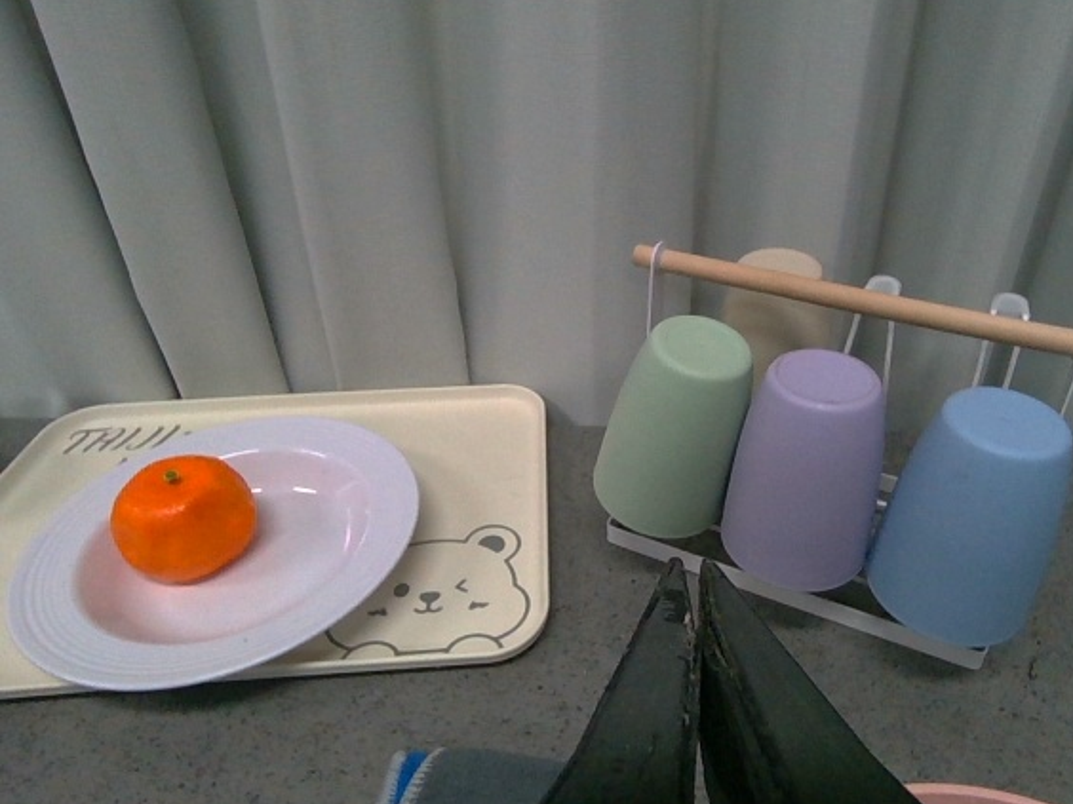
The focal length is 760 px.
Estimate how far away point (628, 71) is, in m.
0.457
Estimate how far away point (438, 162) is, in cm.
51.1
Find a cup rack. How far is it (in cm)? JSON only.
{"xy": [876, 301], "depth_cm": 40.5}
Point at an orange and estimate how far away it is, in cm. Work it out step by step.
Position in the image: (183, 519)
Endpoints: (149, 466), (218, 570)
Apparent span = √((218 − 149)² + (570 − 466)²) = 125 px
True span ≈ 7.3 cm
Depth = focal length × true span / apparent span = 760 × 7.3 / 125 = 44.4 cm
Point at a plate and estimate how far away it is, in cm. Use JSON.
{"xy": [324, 571], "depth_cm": 45.4}
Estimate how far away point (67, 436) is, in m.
0.586
